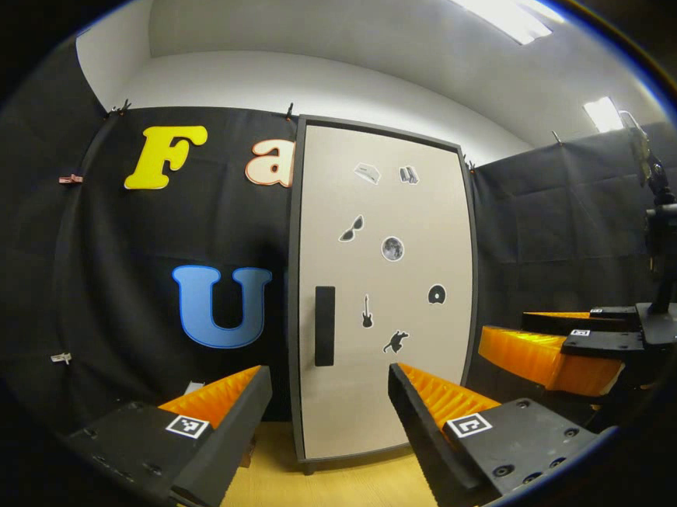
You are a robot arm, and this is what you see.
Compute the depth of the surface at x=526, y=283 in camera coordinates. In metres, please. 0.984 metres.
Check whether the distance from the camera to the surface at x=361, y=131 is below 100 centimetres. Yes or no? Yes.
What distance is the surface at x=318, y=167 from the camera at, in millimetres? 430 millimetres.
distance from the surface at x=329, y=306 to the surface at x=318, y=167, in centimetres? 28.0 centimetres.
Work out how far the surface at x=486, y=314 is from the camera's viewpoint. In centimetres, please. 113.8 centimetres.
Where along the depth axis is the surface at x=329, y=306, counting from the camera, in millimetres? 391 millimetres.
